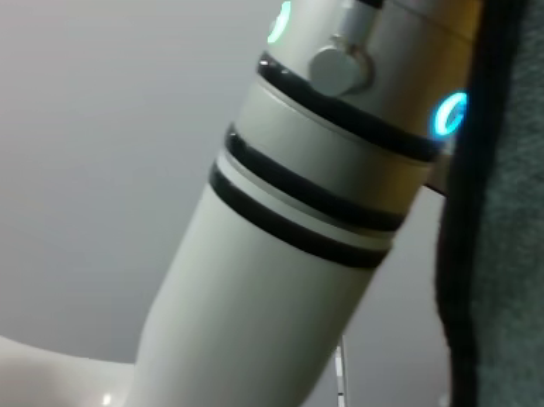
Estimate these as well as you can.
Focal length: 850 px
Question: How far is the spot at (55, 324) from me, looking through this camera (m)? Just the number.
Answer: 0.658

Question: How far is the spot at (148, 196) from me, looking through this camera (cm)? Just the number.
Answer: 65.7

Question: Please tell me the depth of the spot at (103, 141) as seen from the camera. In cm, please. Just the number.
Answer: 65.6

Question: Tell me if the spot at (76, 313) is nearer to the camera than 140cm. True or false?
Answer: true

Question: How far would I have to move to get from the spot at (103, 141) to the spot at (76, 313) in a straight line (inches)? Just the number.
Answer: 5.2

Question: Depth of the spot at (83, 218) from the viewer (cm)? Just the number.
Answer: 65.7

